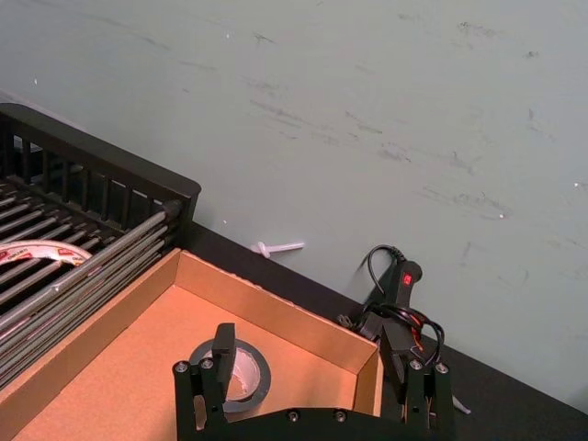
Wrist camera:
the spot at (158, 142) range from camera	42.6 centimetres
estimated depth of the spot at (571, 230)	32.4 centimetres
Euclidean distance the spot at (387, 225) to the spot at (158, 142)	27.9 centimetres
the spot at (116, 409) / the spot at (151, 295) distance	9.5 centimetres
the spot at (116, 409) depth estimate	23.1 centimetres
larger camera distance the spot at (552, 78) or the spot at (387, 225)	The spot at (387, 225)
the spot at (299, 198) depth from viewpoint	39.5 centimetres
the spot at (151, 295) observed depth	30.5 centimetres
